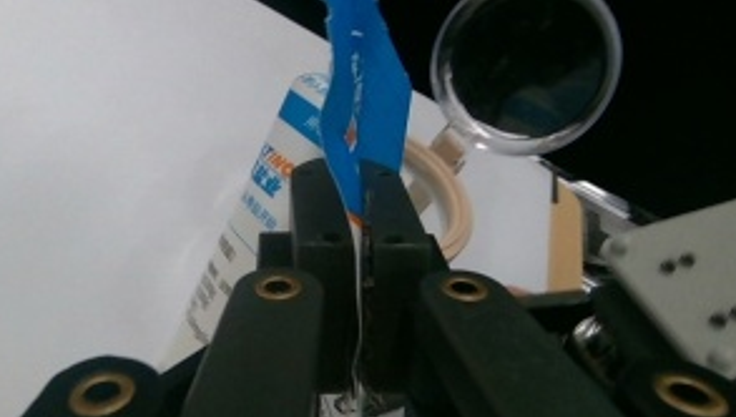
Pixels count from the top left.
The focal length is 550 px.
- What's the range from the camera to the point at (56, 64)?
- Maybe 32.2 centimeters.
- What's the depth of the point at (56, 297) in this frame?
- About 23.7 centimeters from the camera.
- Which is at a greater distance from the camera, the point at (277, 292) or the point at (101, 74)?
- The point at (101, 74), I'd say.
